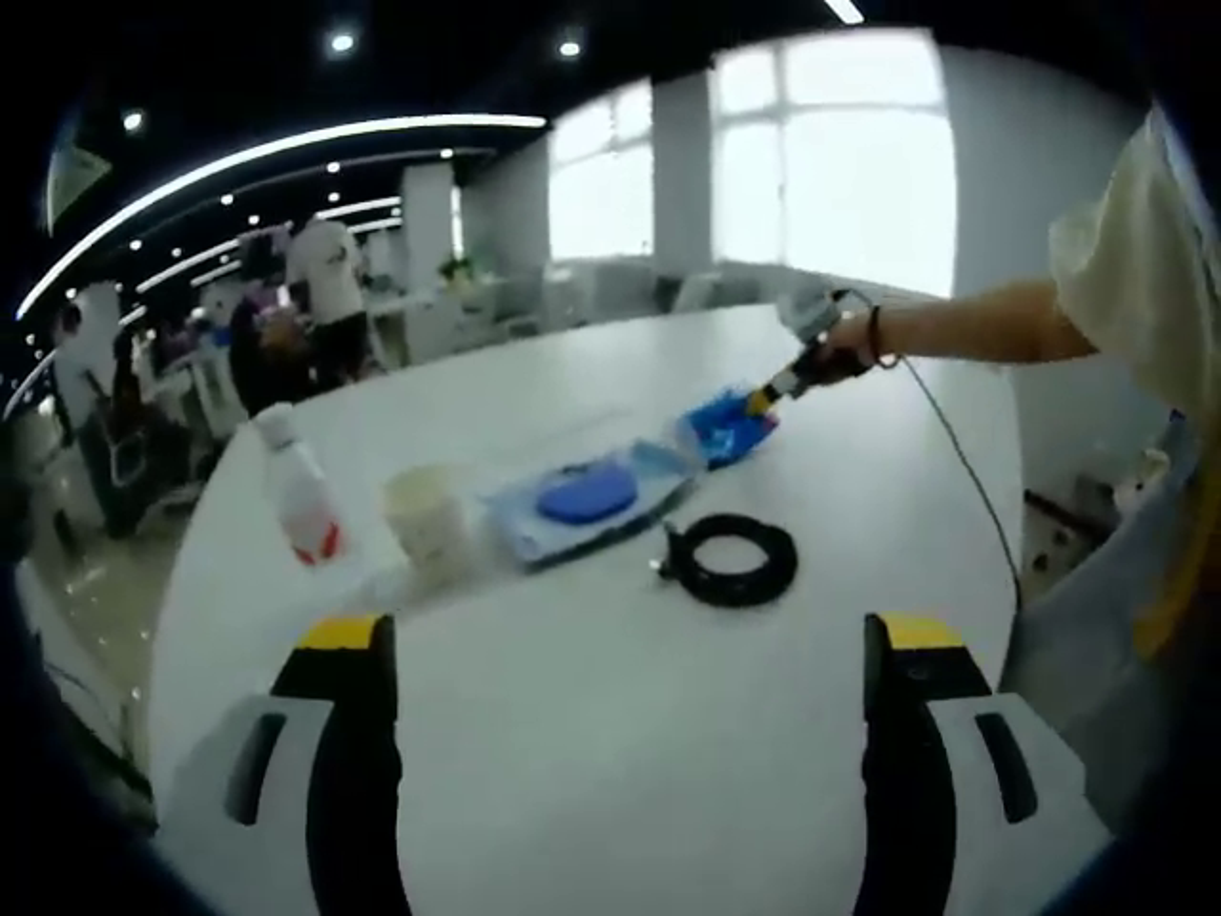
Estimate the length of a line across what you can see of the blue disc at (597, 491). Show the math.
Actual span ≈ 10.2 cm
Opposite edges: (536, 508), (634, 482)
Span in the image = √((634 − 536)² + (508 − 482)²) = 101 px
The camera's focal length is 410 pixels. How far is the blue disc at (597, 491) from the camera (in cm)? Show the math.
Depth = focal length × actual span / span in the image = 410 × 10.2 / 101 = 41.4 cm
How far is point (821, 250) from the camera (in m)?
2.064
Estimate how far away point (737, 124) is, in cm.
208.6
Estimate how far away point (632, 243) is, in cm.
320.8
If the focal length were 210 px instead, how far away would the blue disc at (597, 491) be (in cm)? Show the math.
Depth = focal length × actual span / span in the image = 210 × 10.2 / 101 = 21.2 cm
